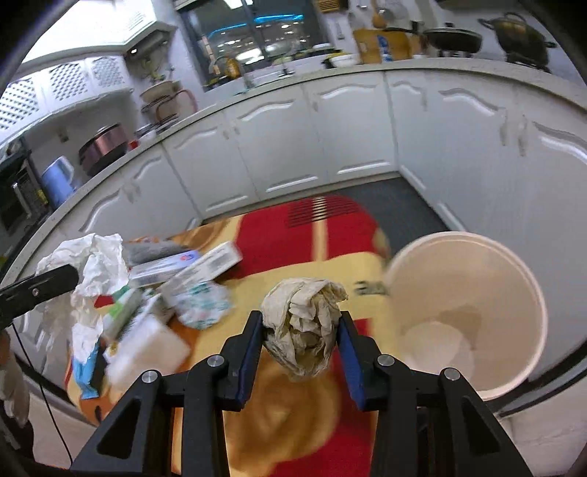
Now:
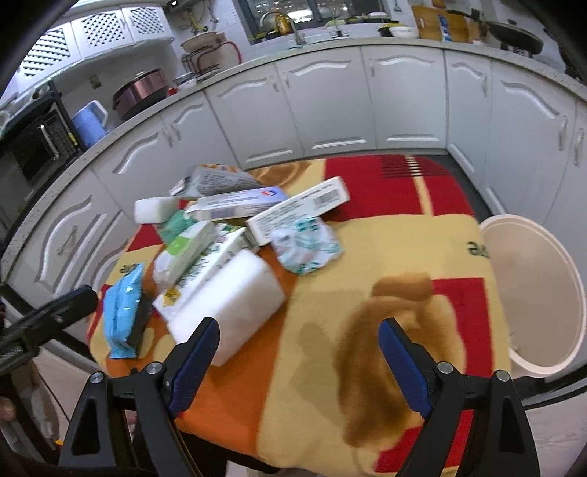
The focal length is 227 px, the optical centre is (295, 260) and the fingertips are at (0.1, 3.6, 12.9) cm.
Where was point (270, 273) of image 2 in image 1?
[168, 332]
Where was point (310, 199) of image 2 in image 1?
[205, 264]
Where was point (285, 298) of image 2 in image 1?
[190, 349]
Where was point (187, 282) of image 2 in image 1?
[122, 338]
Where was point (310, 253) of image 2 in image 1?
[205, 312]
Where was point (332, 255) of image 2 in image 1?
[223, 312]
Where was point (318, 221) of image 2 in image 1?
[210, 284]
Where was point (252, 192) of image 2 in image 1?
[174, 258]
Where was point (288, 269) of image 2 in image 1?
[188, 326]
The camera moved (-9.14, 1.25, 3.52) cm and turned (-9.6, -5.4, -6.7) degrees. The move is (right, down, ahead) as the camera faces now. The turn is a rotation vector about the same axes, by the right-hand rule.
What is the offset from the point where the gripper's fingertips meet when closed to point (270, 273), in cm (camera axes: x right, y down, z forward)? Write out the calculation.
Match in image 1: (168, 332)
Lens distortion: too large to triangulate
Depth by eye ≈ 16.4 cm
Right of the camera = (x - centre x) × depth / focal length = (270 - 295) × 16.4 / 227 = -1.8 cm
Down from the camera = (y - centre y) × depth / focal length = (273 - 260) × 16.4 / 227 = 0.9 cm
From the fingertips = (right, down, depth) - fingertips = (-1.8, 0.9, 16.4) - (0.1, 3.6, 12.9) = (-1.9, -2.7, 3.5) cm
Would closing now pinch that exact spot? no
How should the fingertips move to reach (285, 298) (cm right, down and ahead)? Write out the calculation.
Match in image 1: (190, 349)
Lens distortion: too large to triangulate
Depth by eye ≈ 20.1 cm
Right of the camera = (x - centre x) × depth / focal length = (285 - 295) × 20.1 / 227 = -0.9 cm
Down from the camera = (y - centre y) × depth / focal length = (298 - 260) × 20.1 / 227 = 3.4 cm
From the fingertips = (right, down, depth) - fingertips = (-0.9, 3.4, 20.1) - (0.1, 3.6, 12.9) = (-1.0, -0.2, 7.2) cm
Would closing now pinch that exact spot? no
